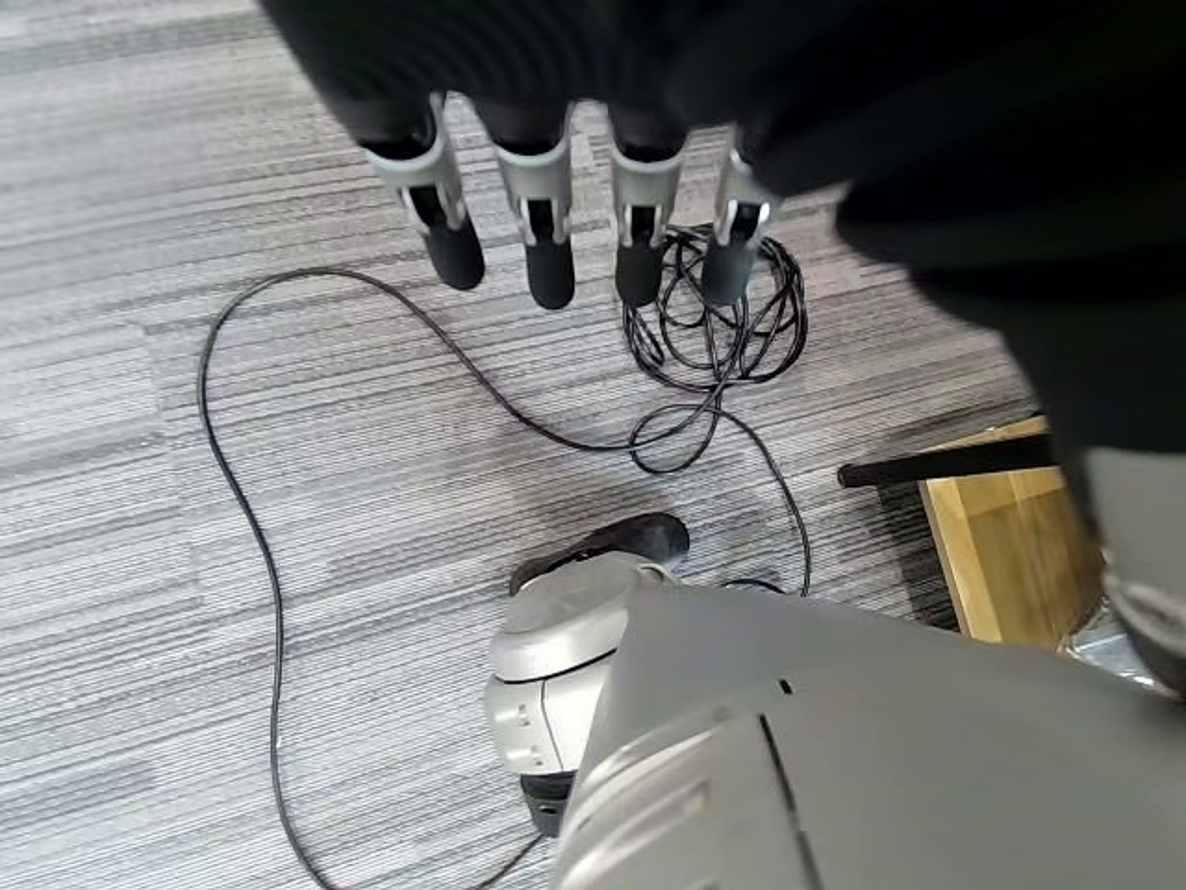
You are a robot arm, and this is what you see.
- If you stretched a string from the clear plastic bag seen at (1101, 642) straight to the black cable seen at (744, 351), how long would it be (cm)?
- Straight line: 46.7 cm.
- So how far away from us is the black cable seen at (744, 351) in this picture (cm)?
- Its depth is about 65.9 cm.
